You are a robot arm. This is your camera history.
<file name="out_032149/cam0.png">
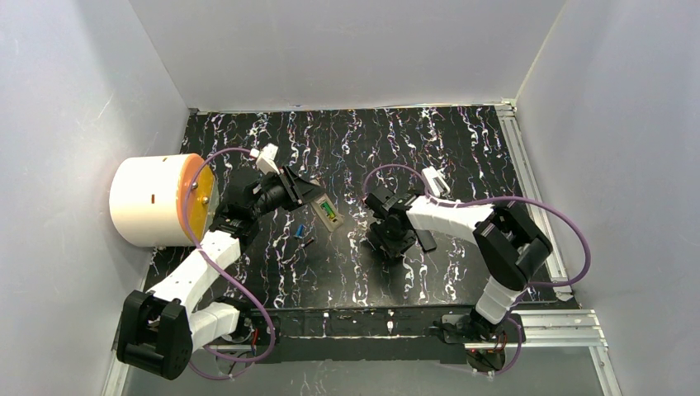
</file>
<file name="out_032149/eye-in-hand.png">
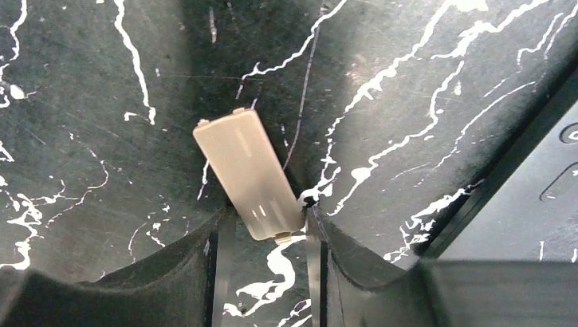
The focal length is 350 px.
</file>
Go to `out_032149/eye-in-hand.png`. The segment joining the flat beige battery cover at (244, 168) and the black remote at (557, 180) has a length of 113 millimeters.
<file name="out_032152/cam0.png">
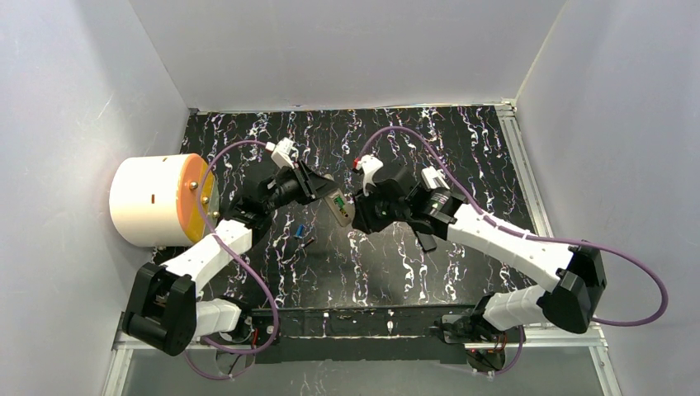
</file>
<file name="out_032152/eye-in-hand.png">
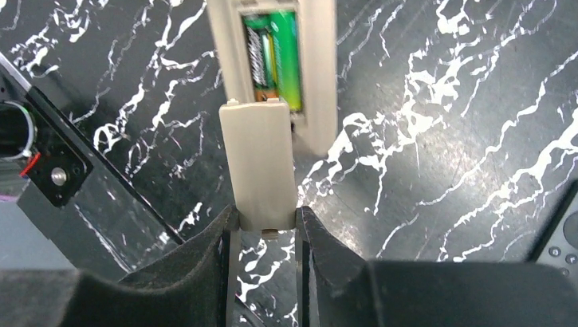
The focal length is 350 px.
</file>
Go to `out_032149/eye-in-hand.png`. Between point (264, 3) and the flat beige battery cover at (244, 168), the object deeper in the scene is the flat beige battery cover at (244, 168).
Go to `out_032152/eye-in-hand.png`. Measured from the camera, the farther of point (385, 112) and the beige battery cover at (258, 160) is point (385, 112).
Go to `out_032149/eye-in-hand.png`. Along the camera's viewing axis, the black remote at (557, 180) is 123 millimeters out.
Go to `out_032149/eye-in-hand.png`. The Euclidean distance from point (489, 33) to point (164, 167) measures 118 millimeters.
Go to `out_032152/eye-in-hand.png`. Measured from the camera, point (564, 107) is 270 millimeters away.
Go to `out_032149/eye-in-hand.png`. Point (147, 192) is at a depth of 142 millimeters.
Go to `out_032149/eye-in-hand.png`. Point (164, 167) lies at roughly 133 millimeters from the camera.
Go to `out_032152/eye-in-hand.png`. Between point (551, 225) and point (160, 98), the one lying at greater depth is point (160, 98).
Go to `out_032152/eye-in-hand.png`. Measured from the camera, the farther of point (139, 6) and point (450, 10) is point (139, 6).
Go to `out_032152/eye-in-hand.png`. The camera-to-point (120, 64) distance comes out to 368 millimeters.
